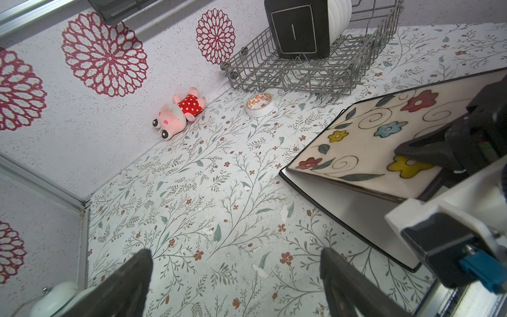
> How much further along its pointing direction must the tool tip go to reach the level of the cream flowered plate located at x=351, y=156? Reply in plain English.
In the gripper's forward direction, the gap from the tips to the cream flowered plate measures 16.7 centimetres.
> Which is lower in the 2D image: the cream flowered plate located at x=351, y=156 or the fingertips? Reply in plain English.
The fingertips are lower in the 2D image.
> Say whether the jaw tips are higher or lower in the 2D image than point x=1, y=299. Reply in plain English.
The jaw tips are higher in the 2D image.
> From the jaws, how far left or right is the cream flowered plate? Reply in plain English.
Lining my fingers up with the cream flowered plate takes a sideways move of 16.7 centimetres right.
